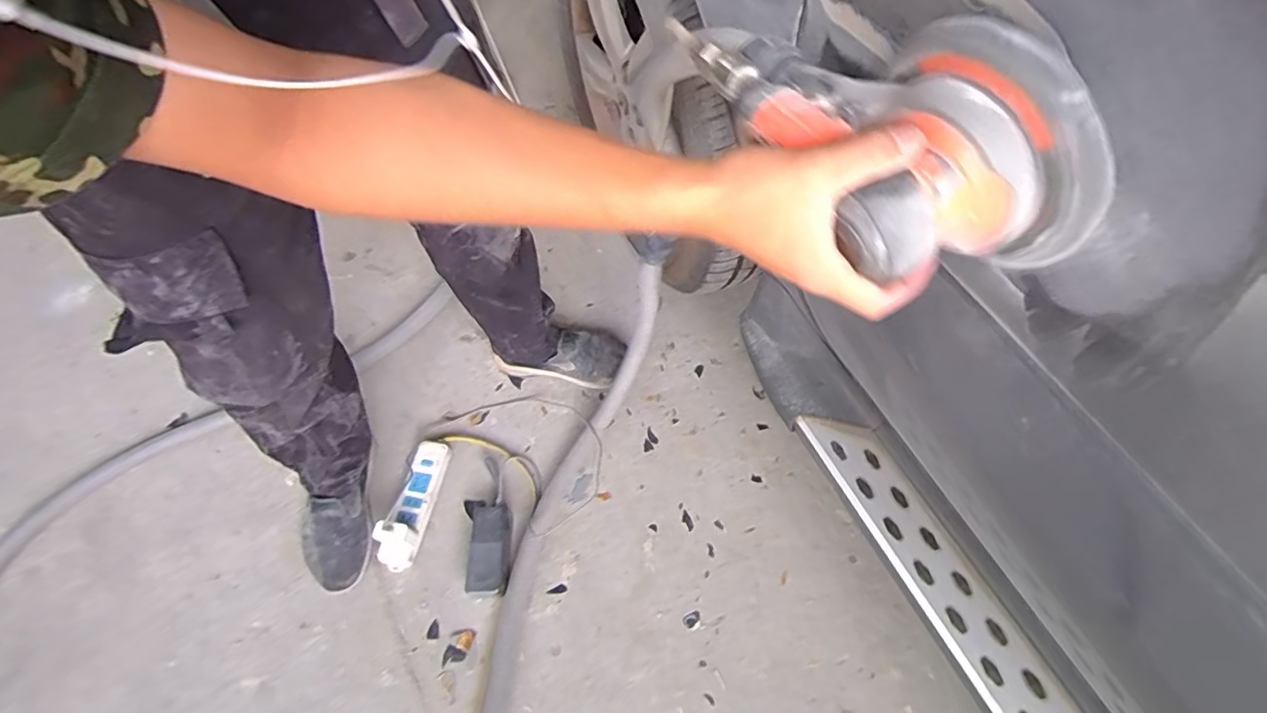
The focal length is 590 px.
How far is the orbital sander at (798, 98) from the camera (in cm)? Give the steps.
Edge pixels: (670, 21), (1113, 198)
Real size ~ 27.5 cm
Size in the image = sqrt((1113 - 670)**2 + (198 - 21)**2) = 477 px
Depth = focal length * real size / size in the image = 590 * 27.5 / 477 = 34.0 cm
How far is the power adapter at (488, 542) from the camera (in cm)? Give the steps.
Edge pixels: (484, 501), (484, 595)
Real size ~ 15.0 cm
Size in the image = 595 - 501 = 94 px
Depth = focal length * real size / size in the image = 590 * 15.0 / 94 = 94.1 cm
